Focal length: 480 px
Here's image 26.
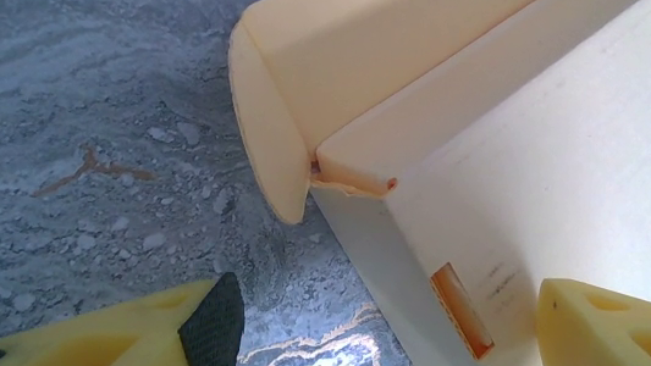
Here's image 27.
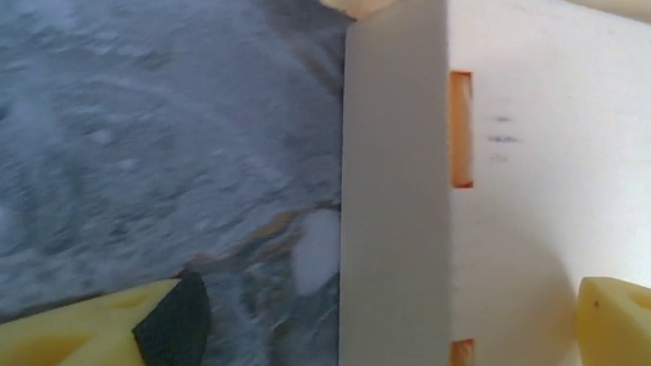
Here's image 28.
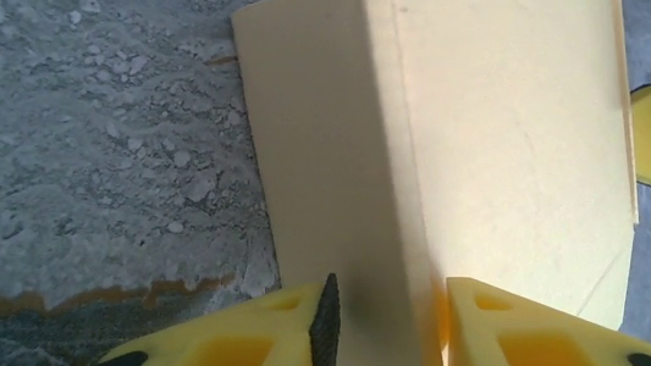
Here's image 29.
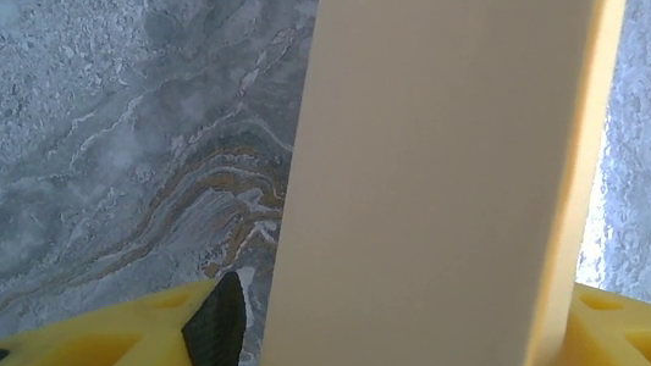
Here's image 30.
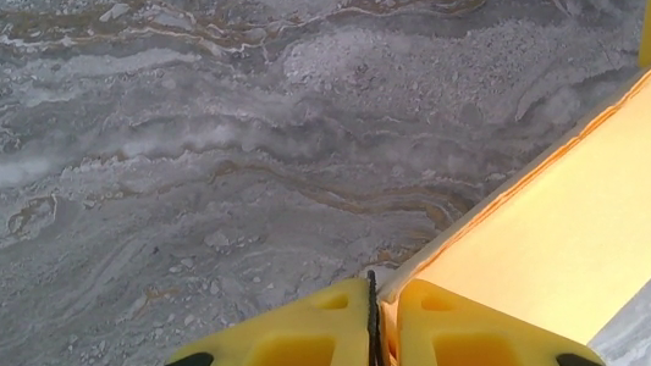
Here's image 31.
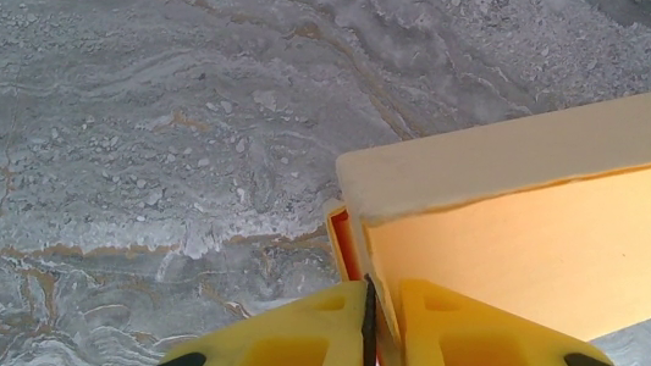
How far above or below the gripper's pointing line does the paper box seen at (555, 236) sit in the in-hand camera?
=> Up by 13 mm.
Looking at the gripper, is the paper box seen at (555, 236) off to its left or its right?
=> Right.
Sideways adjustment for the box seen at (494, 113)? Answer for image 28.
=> Right by 26 mm.
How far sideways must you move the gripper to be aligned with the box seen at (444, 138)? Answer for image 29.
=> Right by 8 mm.
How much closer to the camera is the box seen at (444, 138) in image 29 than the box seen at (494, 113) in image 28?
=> 50 mm.
